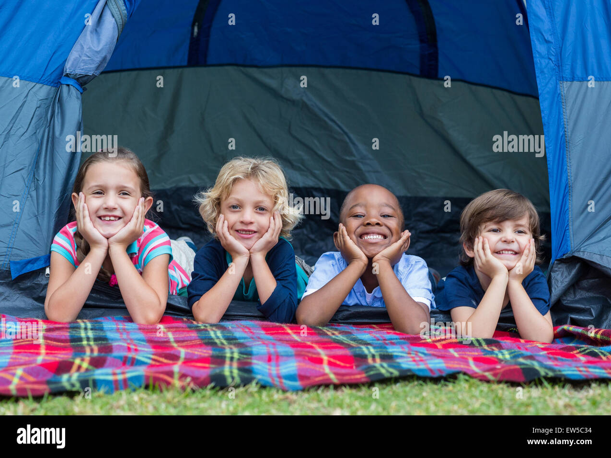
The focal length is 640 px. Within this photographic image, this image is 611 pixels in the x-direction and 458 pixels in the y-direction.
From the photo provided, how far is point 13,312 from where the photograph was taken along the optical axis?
2.57 meters

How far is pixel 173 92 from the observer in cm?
422

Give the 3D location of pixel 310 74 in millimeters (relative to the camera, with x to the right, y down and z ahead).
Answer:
(35, -1013, 4215)

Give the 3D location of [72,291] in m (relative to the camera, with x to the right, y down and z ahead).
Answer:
(-0.86, 0.23, 2.37)

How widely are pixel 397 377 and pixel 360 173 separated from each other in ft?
8.32

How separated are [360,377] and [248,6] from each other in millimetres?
3019

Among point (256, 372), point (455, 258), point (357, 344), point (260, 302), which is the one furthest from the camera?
point (455, 258)

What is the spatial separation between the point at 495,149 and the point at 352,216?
5.71 feet

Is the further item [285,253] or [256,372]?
[285,253]

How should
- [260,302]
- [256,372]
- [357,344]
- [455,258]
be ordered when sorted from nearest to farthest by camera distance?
1. [256,372]
2. [357,344]
3. [260,302]
4. [455,258]

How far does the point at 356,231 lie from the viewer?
107 inches

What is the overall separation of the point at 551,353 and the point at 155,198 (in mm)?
2806

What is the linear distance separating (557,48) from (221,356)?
1.93m

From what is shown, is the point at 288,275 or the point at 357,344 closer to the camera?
the point at 357,344

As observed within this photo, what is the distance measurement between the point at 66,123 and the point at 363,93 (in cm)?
208

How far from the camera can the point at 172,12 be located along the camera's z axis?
4.08 metres

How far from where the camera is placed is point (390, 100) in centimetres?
419

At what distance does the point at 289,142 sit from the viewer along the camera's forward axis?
14.0 feet

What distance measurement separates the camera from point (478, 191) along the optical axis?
4.15 metres

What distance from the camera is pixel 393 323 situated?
2475mm

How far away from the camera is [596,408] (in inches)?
63.6

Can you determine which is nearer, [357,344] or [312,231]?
[357,344]

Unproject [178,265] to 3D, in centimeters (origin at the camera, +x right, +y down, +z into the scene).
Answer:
(-64, 18, 323)
